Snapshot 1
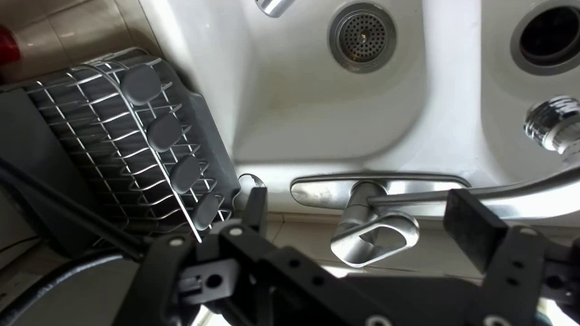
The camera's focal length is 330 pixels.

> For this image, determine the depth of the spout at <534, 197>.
0.20 metres
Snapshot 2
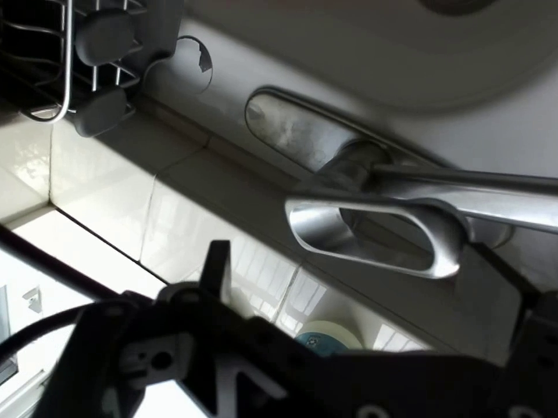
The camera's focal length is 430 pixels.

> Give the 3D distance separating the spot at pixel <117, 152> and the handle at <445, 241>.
0.30 metres
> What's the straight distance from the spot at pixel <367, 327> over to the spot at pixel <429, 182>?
0.14 metres
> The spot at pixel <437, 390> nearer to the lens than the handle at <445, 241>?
Yes
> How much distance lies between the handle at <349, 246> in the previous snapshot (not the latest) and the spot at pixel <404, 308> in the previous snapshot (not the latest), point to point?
0.29 metres
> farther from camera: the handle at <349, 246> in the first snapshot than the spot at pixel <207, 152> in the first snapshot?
No
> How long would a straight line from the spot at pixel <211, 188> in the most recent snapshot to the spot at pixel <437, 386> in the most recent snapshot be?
0.32 metres
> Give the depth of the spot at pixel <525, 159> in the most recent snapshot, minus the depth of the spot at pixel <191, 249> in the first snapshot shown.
0.22 metres
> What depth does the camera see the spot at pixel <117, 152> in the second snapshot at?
0.39 metres
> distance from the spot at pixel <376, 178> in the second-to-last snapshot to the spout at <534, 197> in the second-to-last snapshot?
0.25 metres
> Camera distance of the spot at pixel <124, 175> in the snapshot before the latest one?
0.59 metres
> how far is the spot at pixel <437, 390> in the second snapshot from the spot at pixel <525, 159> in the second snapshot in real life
0.29 metres
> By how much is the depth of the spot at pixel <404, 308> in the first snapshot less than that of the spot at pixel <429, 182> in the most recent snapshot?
0.18 metres
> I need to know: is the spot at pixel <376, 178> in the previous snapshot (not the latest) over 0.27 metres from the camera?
Yes
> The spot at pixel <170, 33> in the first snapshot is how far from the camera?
0.46 metres
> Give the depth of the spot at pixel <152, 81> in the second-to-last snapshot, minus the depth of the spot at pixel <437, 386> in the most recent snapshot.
0.30 metres
